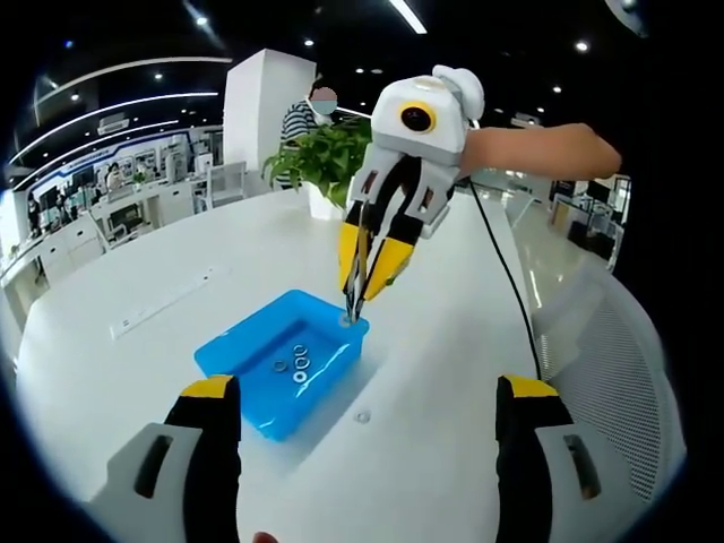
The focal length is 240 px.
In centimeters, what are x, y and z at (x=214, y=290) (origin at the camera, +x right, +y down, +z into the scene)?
(-28.1, 3.3, 37.6)

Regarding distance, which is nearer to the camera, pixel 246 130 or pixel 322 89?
pixel 322 89

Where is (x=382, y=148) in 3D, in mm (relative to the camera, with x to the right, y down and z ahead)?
(14, -107, 188)

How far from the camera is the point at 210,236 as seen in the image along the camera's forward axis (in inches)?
23.64

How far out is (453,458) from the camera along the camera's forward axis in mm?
165

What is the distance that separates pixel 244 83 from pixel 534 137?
371.6 cm

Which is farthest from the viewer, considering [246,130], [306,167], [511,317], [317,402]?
[246,130]

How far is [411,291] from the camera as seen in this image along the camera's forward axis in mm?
422

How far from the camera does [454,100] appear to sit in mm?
127

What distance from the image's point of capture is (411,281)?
17.94 inches

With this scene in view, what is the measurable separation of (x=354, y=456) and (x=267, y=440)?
84mm

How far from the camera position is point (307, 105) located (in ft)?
4.271

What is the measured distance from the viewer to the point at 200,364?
0.601ft

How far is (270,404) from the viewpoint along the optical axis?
20.7 centimetres

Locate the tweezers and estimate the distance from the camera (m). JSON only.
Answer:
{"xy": [353, 296], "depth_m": 0.172}

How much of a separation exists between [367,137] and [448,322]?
58.4 cm

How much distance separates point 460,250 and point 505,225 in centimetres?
50.2

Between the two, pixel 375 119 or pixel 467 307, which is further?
pixel 467 307
